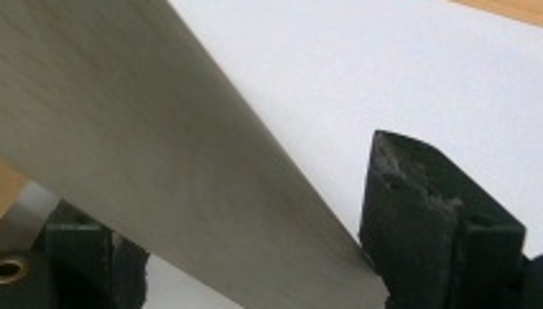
How far does the point at 404,52 lie from the point of view of this shot? Report lengths in m. Reply in plain English.
It's roughly 0.32 m from the lens.
The point at 455,67 is how far from the camera? Report lengths in m. Reply in plain English.
Looks like 0.30 m.
Measure the point at 404,52 to the point at 291,1, straight line. Report lengths in m. Reply in plain English.
Around 0.09 m, point to point.
What's the camera depth reading for the point at 421,282? Report lengths in m. Reply in plain English.
It's roughly 0.08 m from the lens.
Can you estimate how far the point at 455,67 is from the point at 421,282? Report lengths in m. Reply in plain English.
About 0.24 m apart.
please estimate depth for the point at 442,238
Report lengths in m. Reply in plain English.
Looks like 0.08 m.
